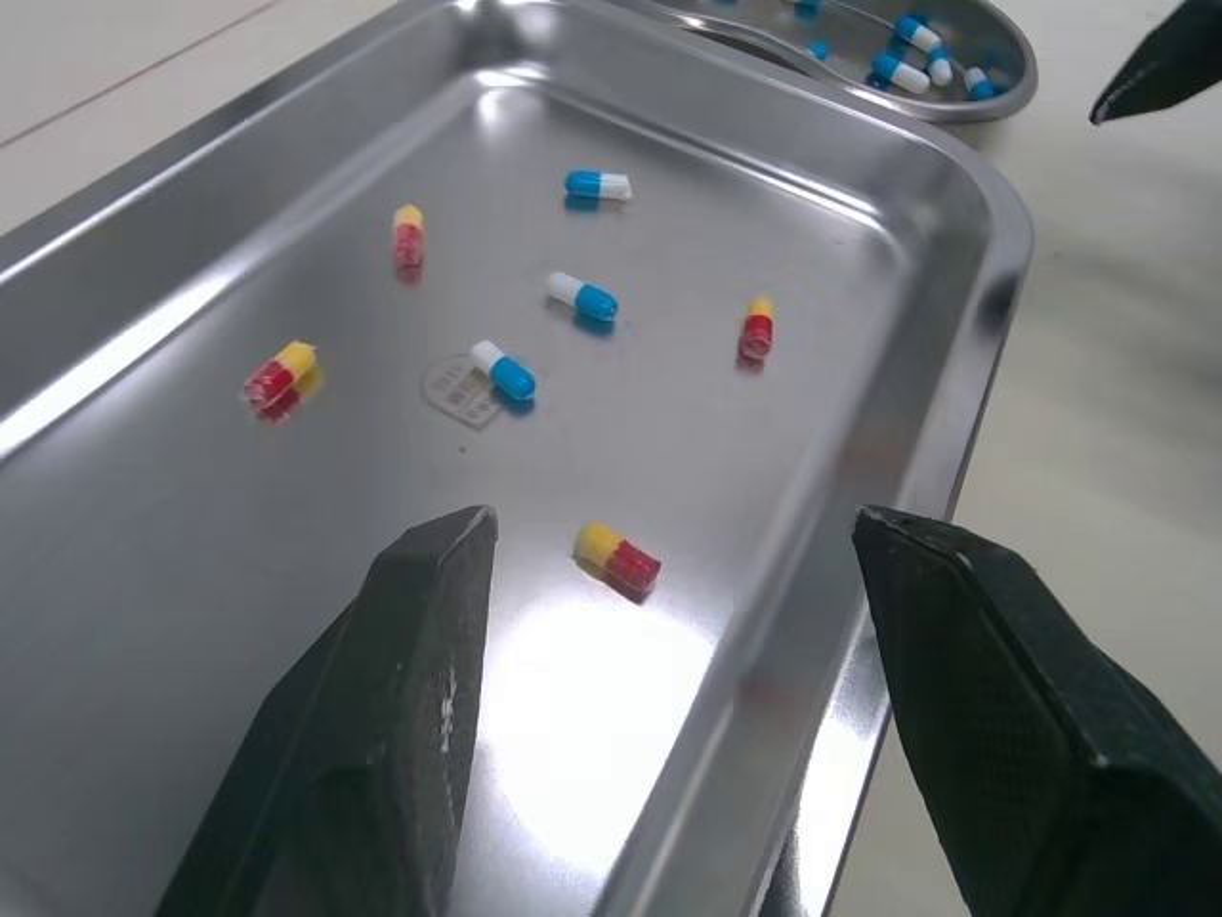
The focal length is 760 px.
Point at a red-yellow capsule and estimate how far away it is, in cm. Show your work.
Pixel: (604, 549)
Edges: (579, 533), (653, 584)
Apparent size = √((653 - 579)² + (584 - 533)²) = 90 px
Actual size ≈ 2.0 cm
Distance = focal length · actual size / apparent size = 760 · 2.0 / 90 = 16.9 cm
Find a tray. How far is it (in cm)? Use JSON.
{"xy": [760, 663], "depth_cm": 15.2}
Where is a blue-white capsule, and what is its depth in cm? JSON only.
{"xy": [510, 377], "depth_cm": 18.5}
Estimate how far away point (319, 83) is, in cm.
22.2
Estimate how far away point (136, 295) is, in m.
0.19
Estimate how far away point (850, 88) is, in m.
0.24
